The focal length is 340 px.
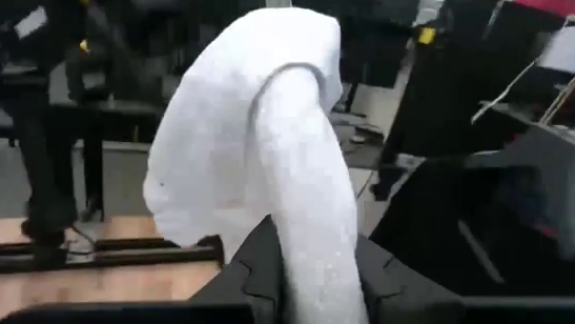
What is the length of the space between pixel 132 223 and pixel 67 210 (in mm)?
197

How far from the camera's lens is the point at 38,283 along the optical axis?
0.650m

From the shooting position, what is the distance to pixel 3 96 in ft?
1.906

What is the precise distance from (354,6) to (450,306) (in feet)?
3.526

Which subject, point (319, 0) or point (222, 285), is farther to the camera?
point (319, 0)

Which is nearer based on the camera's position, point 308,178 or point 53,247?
point 308,178

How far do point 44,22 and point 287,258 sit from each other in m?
0.616

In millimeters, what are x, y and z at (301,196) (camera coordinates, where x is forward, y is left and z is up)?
(81, -3, -8)

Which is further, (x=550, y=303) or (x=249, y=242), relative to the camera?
(x=249, y=242)

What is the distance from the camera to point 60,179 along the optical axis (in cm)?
69.6

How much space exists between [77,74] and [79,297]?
0.503 metres

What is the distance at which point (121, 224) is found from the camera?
0.858 meters

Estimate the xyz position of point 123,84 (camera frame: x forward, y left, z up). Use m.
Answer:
(0.371, 0.184, 0.086)

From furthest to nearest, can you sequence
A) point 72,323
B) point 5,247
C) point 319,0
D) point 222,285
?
point 319,0 → point 5,247 → point 222,285 → point 72,323

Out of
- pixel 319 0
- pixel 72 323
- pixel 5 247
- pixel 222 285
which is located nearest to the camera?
pixel 72 323

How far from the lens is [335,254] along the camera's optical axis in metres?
0.075

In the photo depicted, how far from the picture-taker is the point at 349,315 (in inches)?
2.79

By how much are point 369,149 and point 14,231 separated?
0.968 meters

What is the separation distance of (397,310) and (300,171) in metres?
0.038

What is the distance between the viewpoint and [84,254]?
28.42 inches

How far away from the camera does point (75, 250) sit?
0.717 meters

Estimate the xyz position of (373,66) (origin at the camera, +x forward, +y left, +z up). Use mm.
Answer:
(1084, -268, 298)

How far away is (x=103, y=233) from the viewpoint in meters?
0.813
